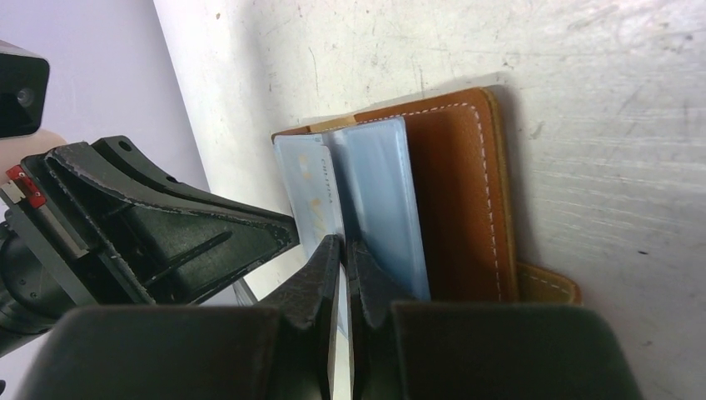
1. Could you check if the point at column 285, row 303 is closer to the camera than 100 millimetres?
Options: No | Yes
Yes
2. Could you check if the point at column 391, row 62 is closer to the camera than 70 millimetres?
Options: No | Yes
No
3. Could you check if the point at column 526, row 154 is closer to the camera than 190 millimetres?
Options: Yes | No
Yes
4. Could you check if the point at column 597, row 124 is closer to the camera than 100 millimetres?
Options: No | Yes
Yes
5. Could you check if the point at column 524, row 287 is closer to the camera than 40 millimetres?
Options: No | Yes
No
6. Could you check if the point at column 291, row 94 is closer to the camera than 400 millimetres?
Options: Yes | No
Yes
